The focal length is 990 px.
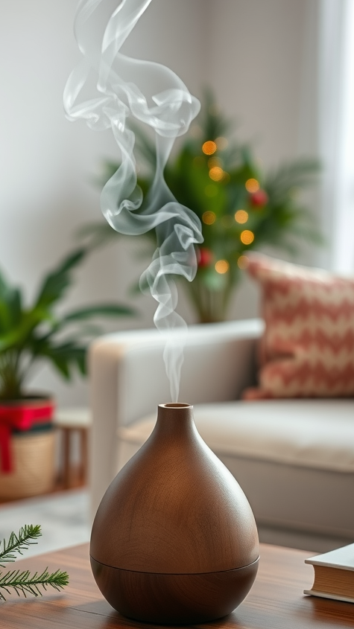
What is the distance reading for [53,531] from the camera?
2879 millimetres

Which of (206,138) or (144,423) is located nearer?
(144,423)

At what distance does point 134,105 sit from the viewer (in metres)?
1.40

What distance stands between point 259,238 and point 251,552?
9.01ft

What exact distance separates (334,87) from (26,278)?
145 centimetres

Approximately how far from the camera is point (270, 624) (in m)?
1.06

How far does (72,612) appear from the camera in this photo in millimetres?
1080

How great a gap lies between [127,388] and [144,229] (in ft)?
2.26

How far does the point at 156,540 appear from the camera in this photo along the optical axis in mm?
1014

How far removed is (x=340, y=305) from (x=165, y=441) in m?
1.55

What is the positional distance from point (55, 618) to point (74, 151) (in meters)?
3.08

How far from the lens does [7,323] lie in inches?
127

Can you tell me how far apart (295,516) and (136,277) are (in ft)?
7.76

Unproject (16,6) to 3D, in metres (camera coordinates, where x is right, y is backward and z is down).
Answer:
(-0.60, -3.65, -1.14)

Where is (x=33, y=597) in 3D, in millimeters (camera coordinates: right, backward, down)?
(-166, -1142, 328)

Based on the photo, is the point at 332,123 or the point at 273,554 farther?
the point at 332,123

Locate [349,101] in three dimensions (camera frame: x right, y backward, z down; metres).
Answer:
(0.68, -3.92, -0.84)

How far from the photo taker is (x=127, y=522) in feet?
3.39

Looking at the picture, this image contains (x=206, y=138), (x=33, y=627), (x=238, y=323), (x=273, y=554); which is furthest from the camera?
(x=206, y=138)

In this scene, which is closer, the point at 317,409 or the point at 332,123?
the point at 317,409

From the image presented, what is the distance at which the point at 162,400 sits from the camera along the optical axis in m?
2.49

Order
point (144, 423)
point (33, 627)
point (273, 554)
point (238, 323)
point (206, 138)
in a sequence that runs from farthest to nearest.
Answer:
point (206, 138) > point (238, 323) > point (144, 423) > point (273, 554) > point (33, 627)

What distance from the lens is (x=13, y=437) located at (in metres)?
3.28
